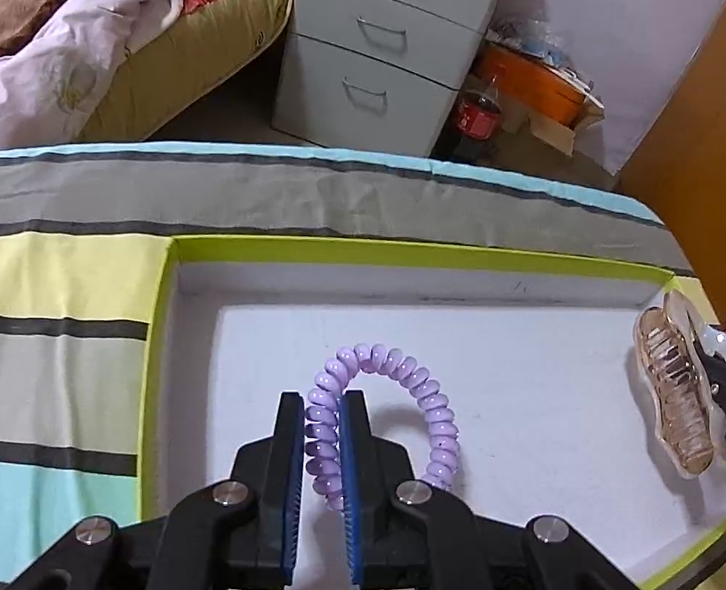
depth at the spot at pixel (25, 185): 6.8 in
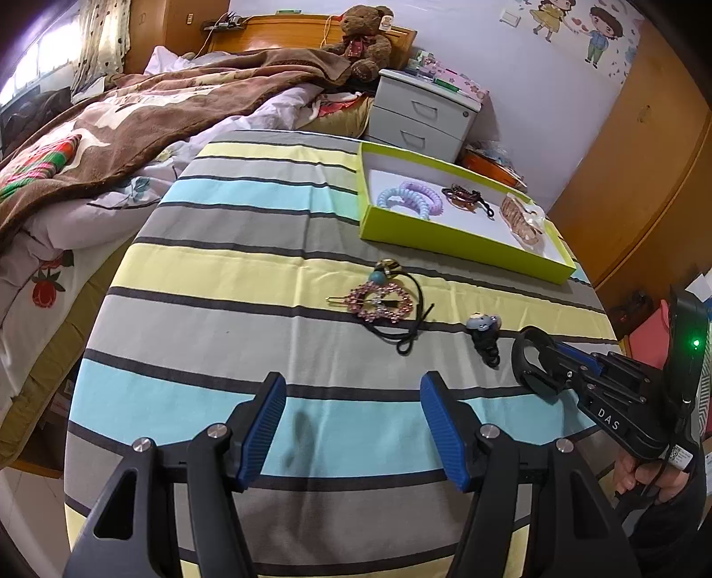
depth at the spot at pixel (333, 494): 4.6 in
